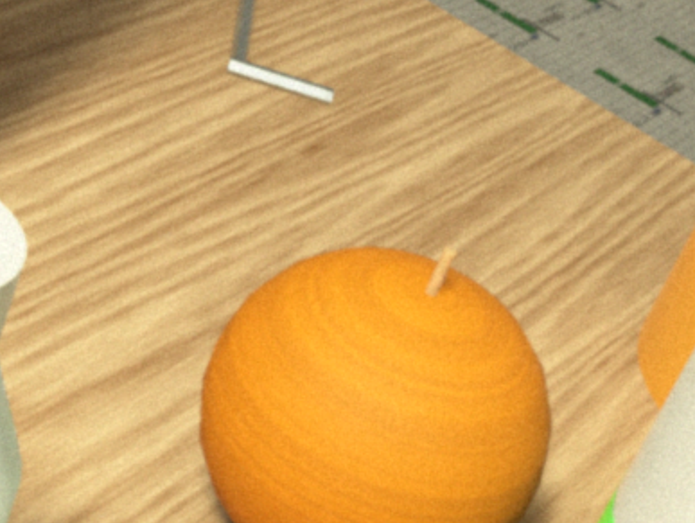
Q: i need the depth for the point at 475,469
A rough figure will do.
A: 39 centimeters.
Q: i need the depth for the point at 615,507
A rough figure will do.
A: 28 centimeters.
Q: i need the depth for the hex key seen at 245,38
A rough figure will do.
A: 60 centimeters.
